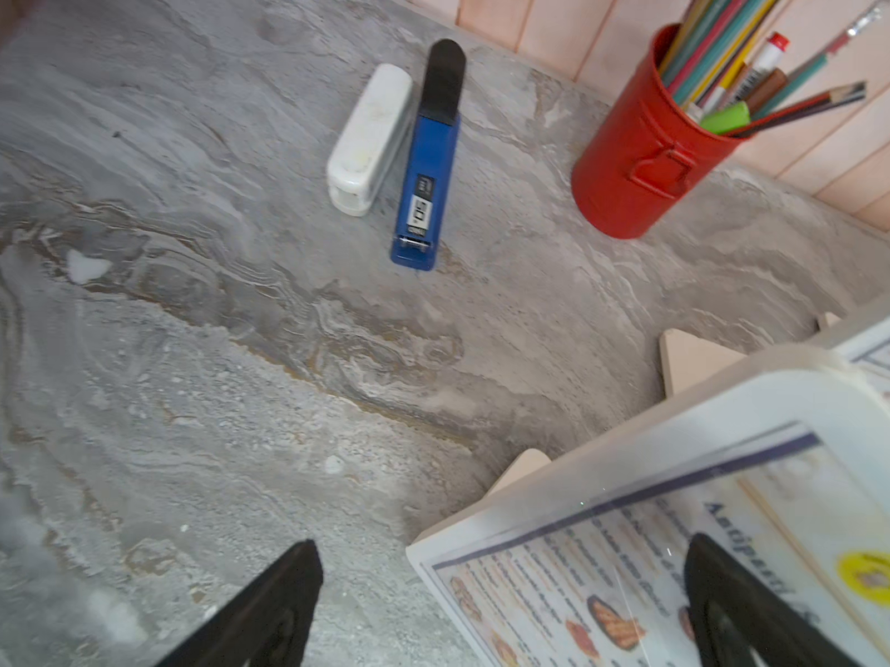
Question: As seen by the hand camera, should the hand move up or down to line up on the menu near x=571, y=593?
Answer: Down.

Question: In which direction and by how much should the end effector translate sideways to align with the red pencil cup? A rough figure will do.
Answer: 11 centimeters right.

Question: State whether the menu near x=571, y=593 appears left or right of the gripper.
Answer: Right.

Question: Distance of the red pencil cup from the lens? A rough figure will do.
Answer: 26 centimeters.

